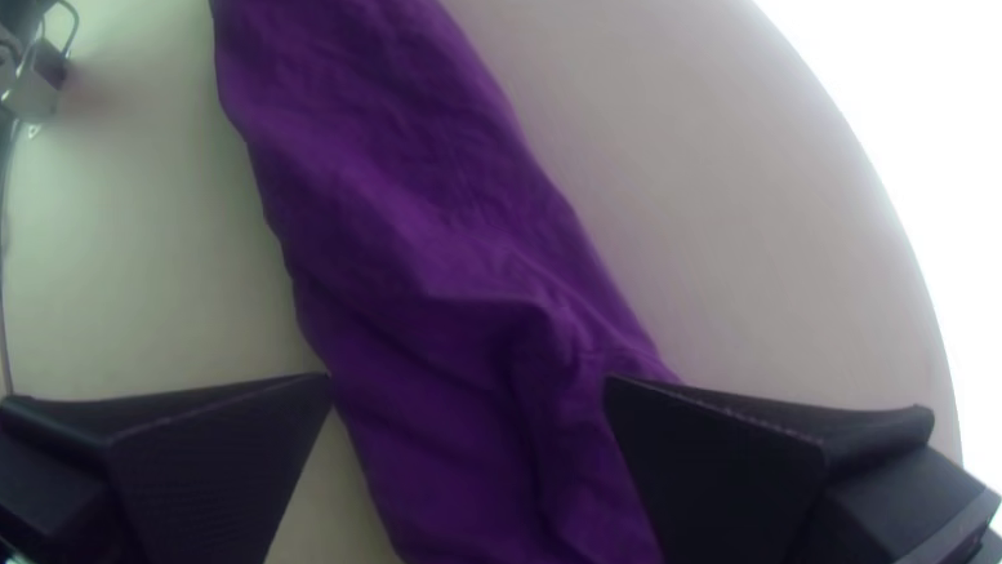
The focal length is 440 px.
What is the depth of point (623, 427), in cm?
9.2
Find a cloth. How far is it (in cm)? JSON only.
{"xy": [471, 328], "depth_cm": 18.9}
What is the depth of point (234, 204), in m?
0.25
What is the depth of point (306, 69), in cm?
23.0
